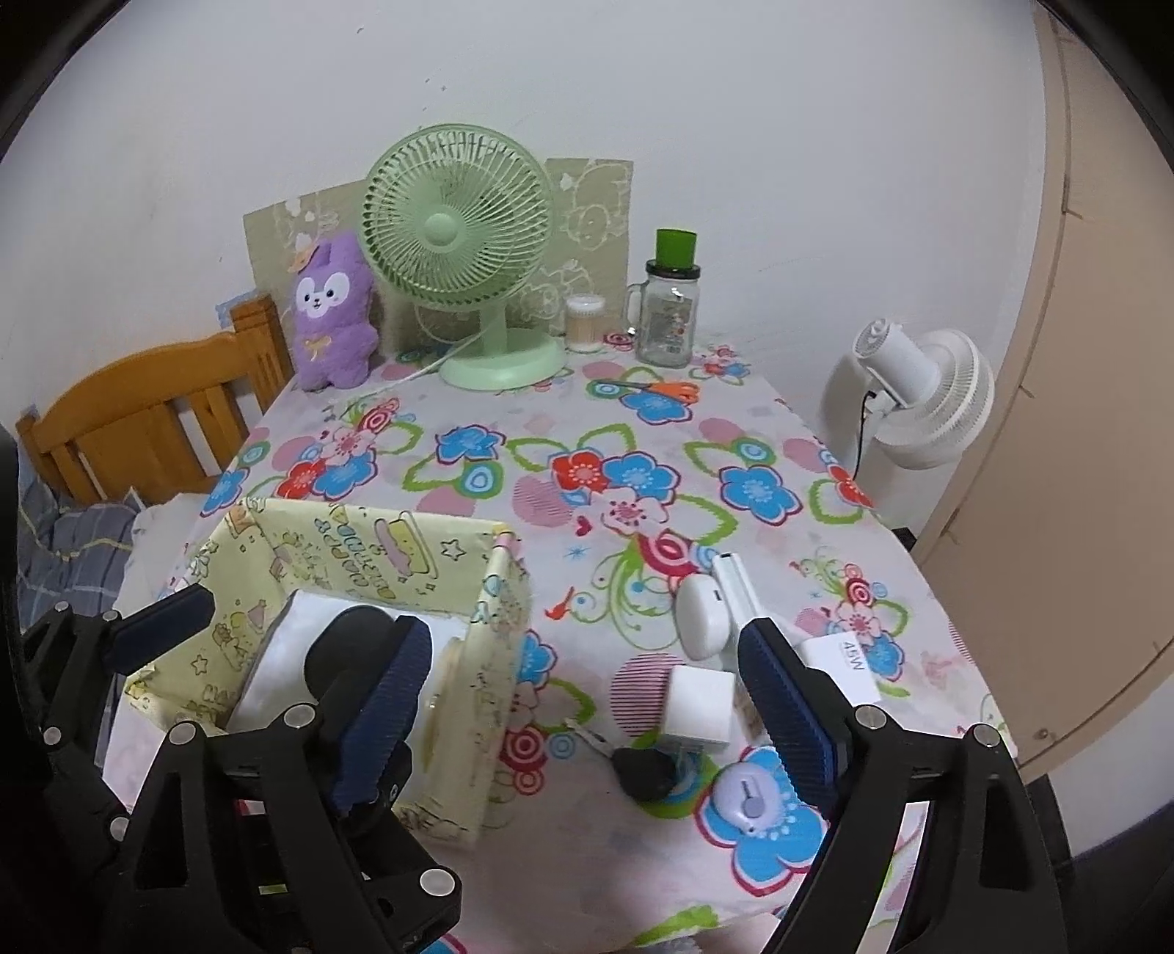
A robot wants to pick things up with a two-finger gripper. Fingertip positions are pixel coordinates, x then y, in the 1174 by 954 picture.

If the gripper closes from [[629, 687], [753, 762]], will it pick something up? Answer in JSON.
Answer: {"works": true}

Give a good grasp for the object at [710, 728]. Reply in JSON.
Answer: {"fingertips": [[637, 710], [735, 762]]}

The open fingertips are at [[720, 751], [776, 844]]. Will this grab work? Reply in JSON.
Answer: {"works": false, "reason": "blocked"}

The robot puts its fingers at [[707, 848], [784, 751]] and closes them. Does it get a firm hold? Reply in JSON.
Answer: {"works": true}

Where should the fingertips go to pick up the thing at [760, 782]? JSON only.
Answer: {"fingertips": [[693, 777], [795, 818]]}

